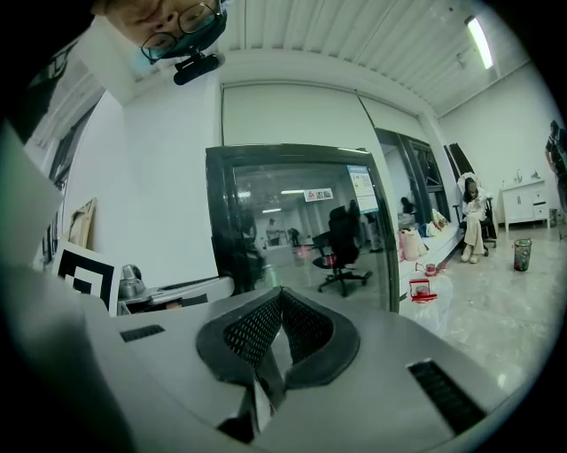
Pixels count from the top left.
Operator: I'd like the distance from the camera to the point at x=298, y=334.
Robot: 8.2 centimeters.
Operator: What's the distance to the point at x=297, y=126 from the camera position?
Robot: 115.5 centimeters.
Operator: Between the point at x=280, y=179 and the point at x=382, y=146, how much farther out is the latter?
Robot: 140.6 centimeters.
